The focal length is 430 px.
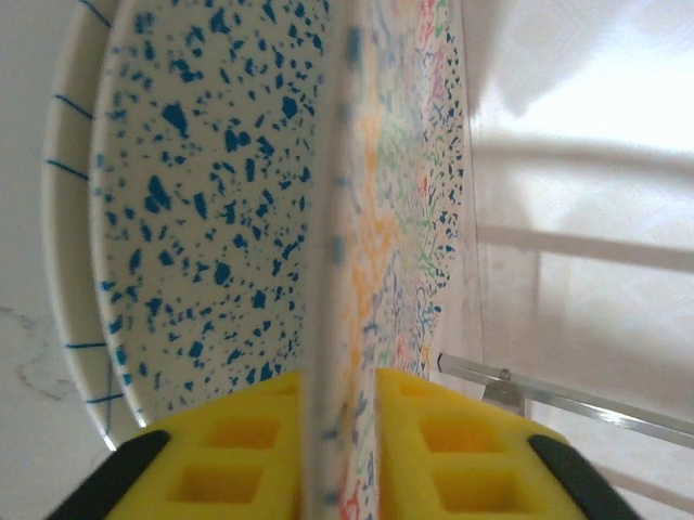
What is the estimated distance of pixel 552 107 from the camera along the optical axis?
1.044ft

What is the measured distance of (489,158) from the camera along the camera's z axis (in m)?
0.370

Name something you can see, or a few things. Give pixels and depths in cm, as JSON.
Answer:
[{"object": "blue-speckled plate", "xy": [206, 217], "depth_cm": 11.4}]

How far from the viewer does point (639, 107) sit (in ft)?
0.953

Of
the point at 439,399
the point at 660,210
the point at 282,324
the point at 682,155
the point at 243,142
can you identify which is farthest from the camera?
the point at 660,210

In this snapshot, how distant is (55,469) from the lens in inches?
4.01

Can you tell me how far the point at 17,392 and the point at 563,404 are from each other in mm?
348

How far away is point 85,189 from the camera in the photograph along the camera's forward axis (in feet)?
0.277

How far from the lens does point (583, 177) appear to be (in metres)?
0.339

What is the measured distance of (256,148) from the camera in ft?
0.417

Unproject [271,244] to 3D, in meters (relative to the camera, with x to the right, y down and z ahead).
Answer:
(-0.024, -0.005, 0.140)

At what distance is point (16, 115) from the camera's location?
85mm

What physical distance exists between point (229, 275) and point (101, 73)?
0.061 meters

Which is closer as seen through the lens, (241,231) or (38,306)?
(38,306)

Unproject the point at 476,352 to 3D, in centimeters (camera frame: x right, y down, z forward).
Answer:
(15.7, 11.3, 50.8)

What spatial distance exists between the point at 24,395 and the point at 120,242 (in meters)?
0.042

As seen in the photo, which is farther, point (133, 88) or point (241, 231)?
point (241, 231)

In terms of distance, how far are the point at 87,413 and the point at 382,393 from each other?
79 mm
